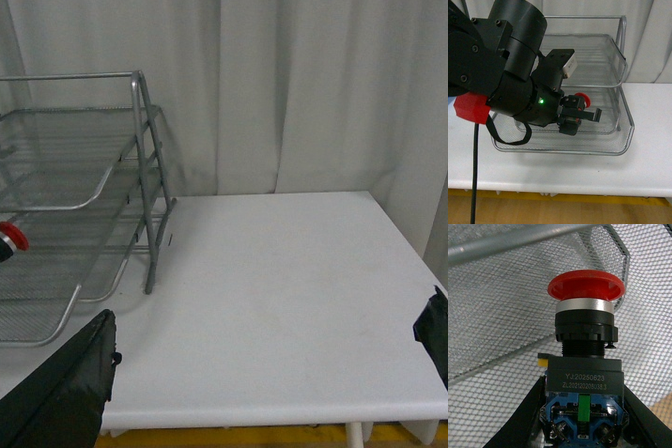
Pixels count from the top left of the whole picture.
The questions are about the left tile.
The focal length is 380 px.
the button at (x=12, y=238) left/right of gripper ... Left
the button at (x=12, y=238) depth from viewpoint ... 37 cm
